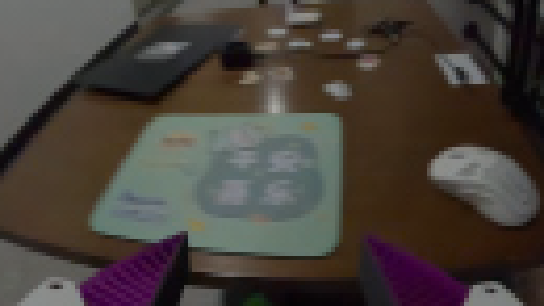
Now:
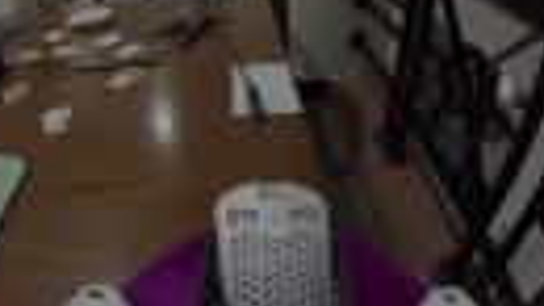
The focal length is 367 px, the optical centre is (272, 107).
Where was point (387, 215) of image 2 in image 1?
hidden
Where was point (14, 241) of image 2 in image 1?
[361, 156]
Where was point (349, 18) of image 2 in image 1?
[463, 11]
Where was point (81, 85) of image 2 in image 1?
[335, 67]
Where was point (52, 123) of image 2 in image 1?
[336, 91]
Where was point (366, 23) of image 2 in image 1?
[477, 14]
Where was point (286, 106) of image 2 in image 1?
[481, 80]
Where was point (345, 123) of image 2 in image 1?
hidden
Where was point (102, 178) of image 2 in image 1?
[398, 120]
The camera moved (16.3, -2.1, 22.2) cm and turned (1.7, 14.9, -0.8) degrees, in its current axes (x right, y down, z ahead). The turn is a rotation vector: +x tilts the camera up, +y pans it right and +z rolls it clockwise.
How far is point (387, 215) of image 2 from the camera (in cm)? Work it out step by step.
In image 1: hidden, so can't triangulate
Depth ~ 105.1 cm
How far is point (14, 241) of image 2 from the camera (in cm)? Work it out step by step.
In image 1: (361, 156)
Lens distortion: too large to triangulate
Depth ~ 18.4 cm
